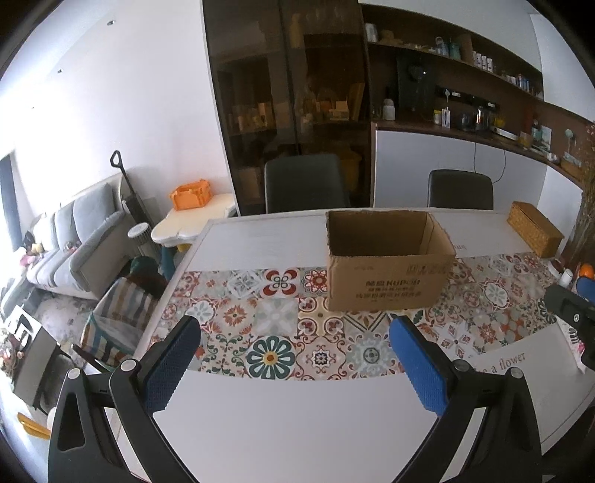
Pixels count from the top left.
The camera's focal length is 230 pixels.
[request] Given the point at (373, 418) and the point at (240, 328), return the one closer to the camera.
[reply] the point at (373, 418)
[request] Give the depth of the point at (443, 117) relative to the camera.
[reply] 1.059 m
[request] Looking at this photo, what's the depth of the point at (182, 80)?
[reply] 1.177 m
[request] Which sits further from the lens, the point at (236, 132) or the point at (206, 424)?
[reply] the point at (236, 132)
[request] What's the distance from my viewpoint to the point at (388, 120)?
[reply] 1.096 m
